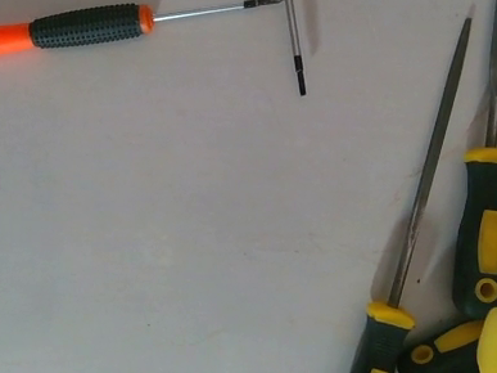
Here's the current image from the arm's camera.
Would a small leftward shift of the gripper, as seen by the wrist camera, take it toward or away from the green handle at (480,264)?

Away from.

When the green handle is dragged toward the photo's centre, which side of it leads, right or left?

Left.

